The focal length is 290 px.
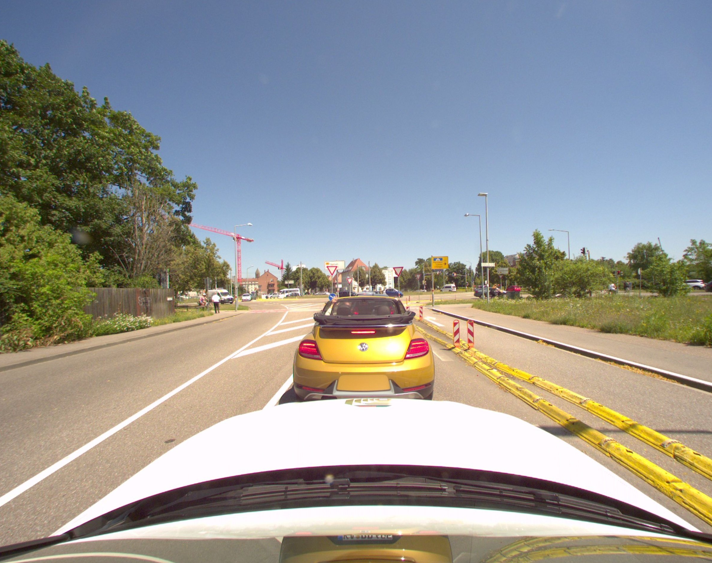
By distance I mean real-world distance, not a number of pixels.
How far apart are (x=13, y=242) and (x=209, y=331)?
7696 millimetres

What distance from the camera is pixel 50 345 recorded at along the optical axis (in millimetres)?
9939

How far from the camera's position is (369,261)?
76843 millimetres

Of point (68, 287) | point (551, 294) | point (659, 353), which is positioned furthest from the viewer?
point (551, 294)

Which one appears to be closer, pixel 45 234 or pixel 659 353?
pixel 659 353

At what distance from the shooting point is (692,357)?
526cm

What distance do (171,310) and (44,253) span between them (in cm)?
667

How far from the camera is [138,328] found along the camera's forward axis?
46.3 feet

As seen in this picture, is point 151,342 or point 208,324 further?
point 208,324

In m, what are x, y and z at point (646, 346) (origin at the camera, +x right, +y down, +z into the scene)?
(6.65, 1.46, 6.34)

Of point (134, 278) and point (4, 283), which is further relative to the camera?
point (134, 278)

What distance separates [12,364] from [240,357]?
5.57m

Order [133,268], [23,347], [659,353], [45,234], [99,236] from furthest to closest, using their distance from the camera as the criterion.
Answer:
[133,268], [99,236], [45,234], [23,347], [659,353]

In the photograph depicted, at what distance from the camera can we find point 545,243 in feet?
73.8

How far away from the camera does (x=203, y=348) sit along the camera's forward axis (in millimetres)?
8492

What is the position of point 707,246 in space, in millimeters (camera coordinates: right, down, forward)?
(55173, -5449, 43685)

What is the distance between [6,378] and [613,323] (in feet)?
48.6

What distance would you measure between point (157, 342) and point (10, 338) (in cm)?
355

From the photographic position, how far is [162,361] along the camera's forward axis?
715cm

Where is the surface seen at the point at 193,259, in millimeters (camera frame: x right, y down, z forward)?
(-19852, -2619, 36128)

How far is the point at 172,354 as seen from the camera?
7.99m

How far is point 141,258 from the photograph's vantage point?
18051 mm

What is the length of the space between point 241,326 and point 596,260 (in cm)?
2697
